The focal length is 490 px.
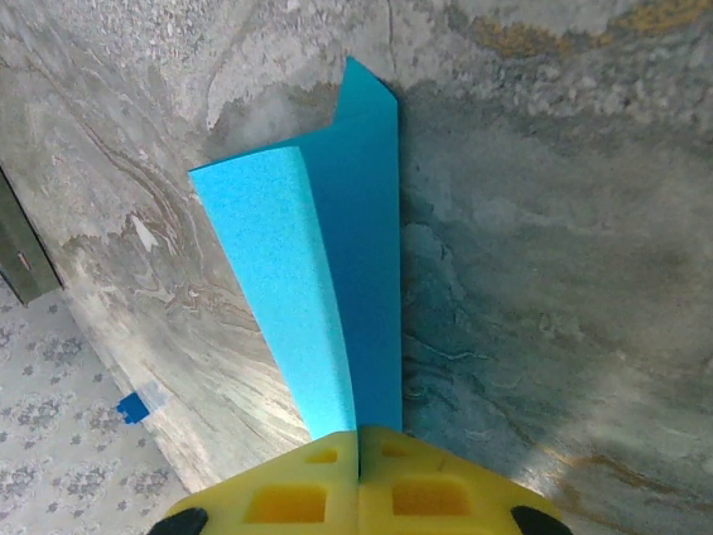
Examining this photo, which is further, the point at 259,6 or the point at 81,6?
the point at 81,6

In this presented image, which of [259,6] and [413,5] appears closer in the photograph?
[413,5]

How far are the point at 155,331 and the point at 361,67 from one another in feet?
0.883

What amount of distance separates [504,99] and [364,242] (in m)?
0.034

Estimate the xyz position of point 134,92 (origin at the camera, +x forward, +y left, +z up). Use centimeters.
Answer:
(15.2, 6.9, 5.4)

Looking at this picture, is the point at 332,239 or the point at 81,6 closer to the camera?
the point at 332,239

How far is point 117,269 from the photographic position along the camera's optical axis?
0.298m

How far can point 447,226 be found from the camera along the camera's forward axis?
0.086 meters

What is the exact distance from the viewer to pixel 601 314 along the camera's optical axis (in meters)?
0.072

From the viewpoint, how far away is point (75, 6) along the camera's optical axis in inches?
5.96

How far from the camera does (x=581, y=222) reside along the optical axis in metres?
0.067

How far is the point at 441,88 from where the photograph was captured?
73mm

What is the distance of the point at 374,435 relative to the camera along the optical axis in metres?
0.086

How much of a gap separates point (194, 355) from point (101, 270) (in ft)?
0.409

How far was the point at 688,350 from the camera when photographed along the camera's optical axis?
6.5 cm

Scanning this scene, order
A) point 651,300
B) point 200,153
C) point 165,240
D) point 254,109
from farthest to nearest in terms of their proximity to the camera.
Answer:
point 165,240
point 200,153
point 254,109
point 651,300

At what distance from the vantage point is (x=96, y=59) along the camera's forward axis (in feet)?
0.526

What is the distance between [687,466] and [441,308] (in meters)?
0.047

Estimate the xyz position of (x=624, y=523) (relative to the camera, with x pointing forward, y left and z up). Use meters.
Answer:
(0.091, -0.050, -0.048)

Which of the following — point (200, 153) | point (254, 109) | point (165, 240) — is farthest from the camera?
point (165, 240)

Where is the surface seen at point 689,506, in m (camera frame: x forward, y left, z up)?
(0.078, -0.053, -0.038)

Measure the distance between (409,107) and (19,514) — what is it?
783mm
